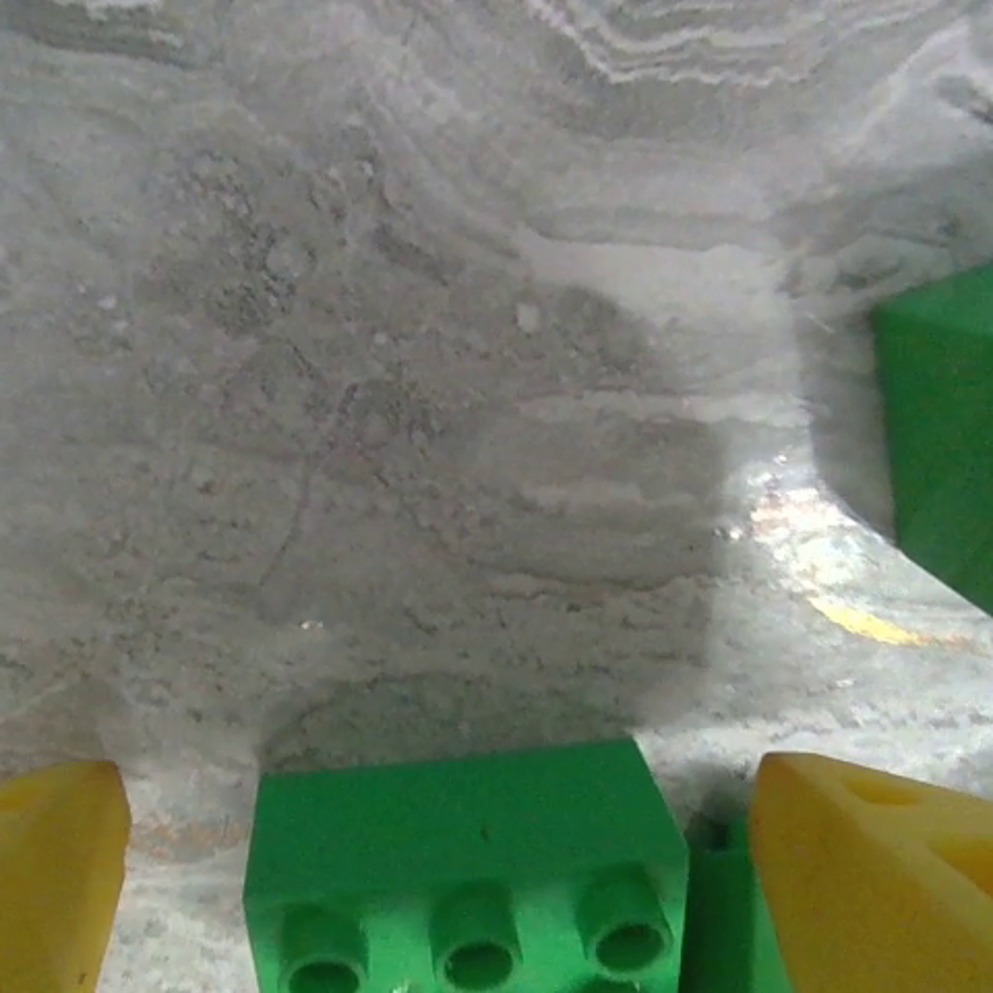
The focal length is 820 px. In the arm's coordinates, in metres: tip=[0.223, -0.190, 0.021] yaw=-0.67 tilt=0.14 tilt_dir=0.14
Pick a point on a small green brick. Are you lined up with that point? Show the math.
Small green brick: pixel (518, 869)
Spot straight below the gripper: (435, 803)
Error right in the picture ~ 0.008 m
Error up in the picture ~ -0.002 m
Picture right, in the arm's axes = (cos(yaw), sin(yaw)) = (cos(-0.67), sin(-0.67)) = (0.784, -0.621)
Picture up, in the arm's axes = (-sin(yaw), cos(yaw)) = (0.621, 0.784)
Move = error right * picture right + error up * picture up = 0.008 * (0.784, -0.621) + (-0.002) * (0.621, 0.784) = (0.005, -0.007) m
Target = tip + move = (0.223, -0.190) + (0.005, -0.007) = (0.228, -0.197) m
Length of the move = sqrt(0.005**2 + (-0.007)**2) = 0.009 m
Lined up (within 0.02 m)? 0.009 < 0.02, so yes
